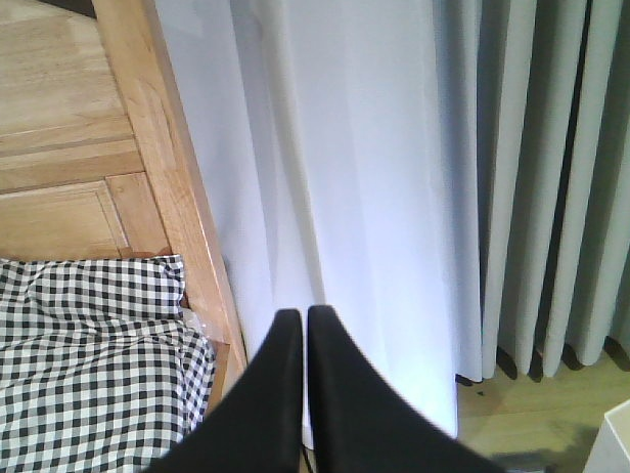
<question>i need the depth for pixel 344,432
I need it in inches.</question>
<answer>About 2.8 in.</answer>
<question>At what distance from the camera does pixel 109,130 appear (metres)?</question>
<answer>Maybe 0.717 m.</answer>
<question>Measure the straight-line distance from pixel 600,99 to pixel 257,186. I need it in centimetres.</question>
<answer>They're about 62.1 cm apart.</answer>
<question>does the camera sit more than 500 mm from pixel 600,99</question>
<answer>yes</answer>
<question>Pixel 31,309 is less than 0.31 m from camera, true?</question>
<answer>no</answer>
